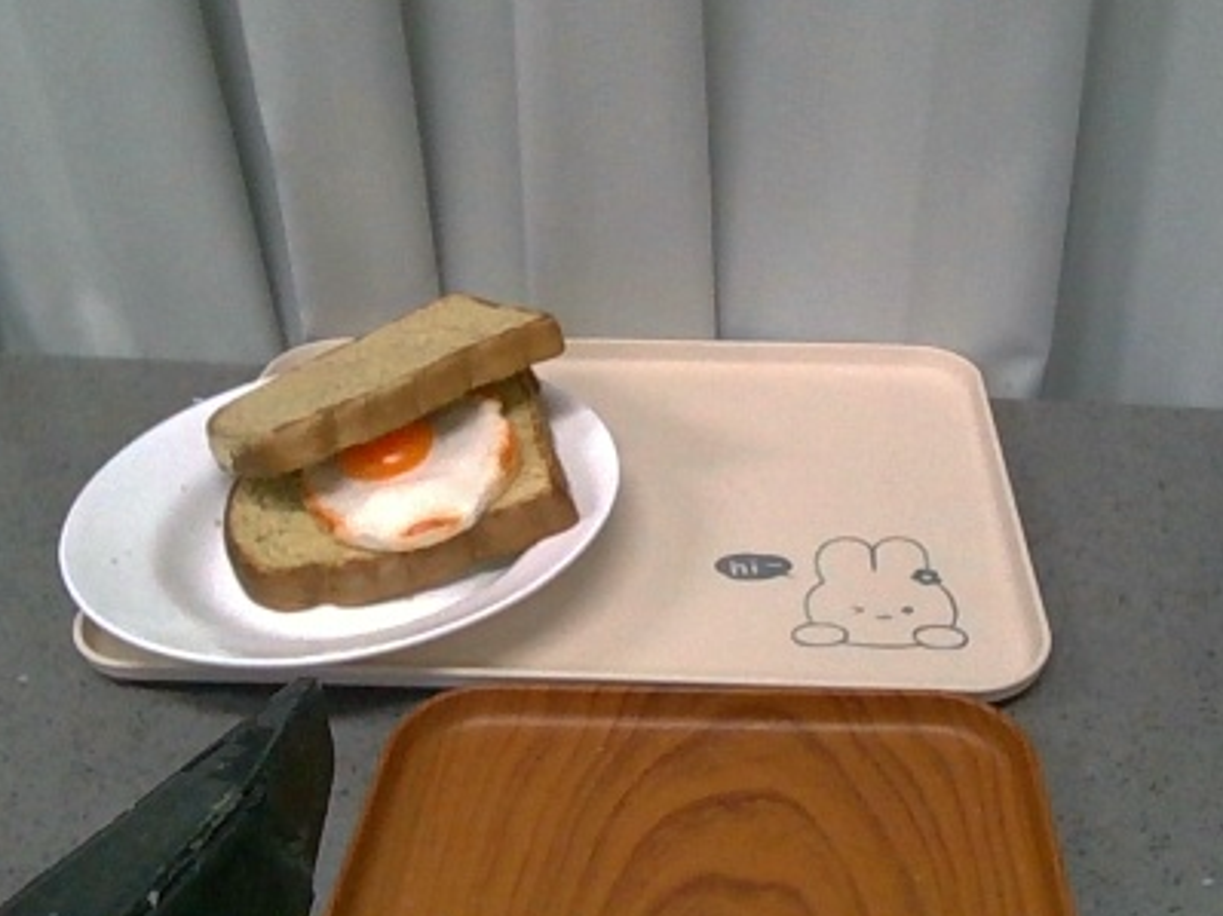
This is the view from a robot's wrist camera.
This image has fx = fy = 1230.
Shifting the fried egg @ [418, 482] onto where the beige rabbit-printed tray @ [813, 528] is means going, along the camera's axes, 16.4 centimetres right, 2.2 centimetres down and 4.2 centimetres forward.
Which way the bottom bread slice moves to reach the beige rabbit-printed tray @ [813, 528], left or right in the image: right.
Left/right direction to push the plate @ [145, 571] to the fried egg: right.
